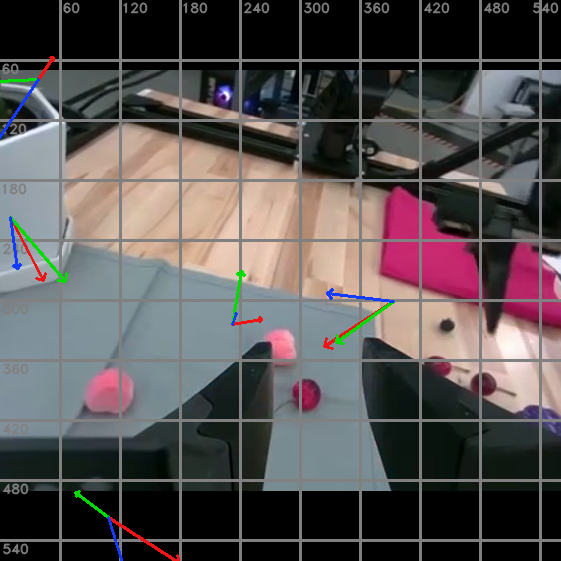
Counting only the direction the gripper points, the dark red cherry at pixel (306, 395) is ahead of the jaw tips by 0.178 meters.
